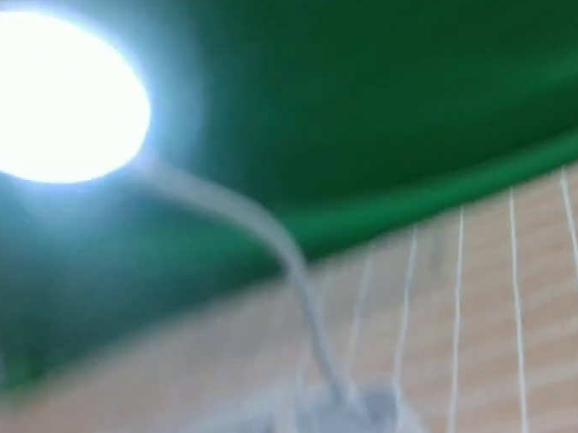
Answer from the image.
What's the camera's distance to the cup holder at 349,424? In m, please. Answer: around 0.402 meters
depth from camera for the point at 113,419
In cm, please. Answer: around 72.6 centimeters
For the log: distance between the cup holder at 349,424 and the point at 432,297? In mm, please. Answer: around 232 millimeters
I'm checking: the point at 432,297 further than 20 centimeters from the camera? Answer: yes
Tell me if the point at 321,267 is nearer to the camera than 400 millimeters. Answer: no
